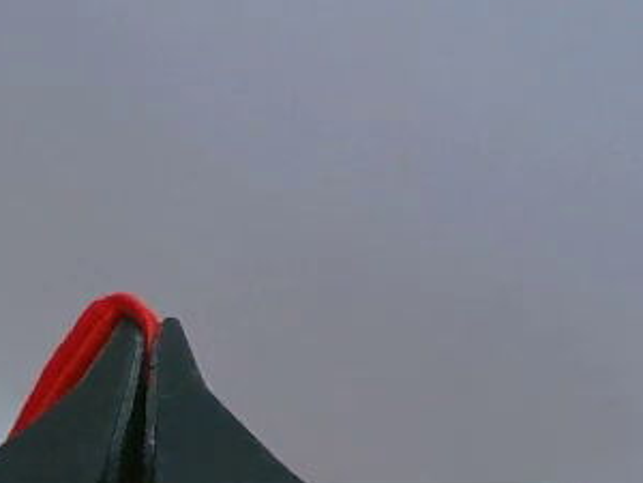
**Question:** Which is farther out, the spot at <459, 142> or the spot at <498, 419>?
**Answer:** The spot at <498, 419>.

**Question:** How far does the spot at <521, 230> lie from the point of view of this shot (inches)?
**Answer:** 19.2 inches.

**Question:** From this vantage point, how far off is the spot at <575, 252> (inches)?
**Answer:** 19.5 inches.

**Question:** The spot at <547, 86> vs the spot at <573, 290>: is the first one nearer the camera?
**Answer:** Yes.

**Question:** Give me the direct distance from the spot at <521, 230> to the spot at <573, 290>. (in inches)
**Answer:** 2.2 inches.

**Question:** distance camera the spot at <399, 466>
(in inches)
**Answer:** 23.9 inches.

**Question:** I need the actual distance from the spot at <459, 142> to the spot at <575, 252>, not the on-screen one. (in inches)
**Answer:** 3.9 inches.

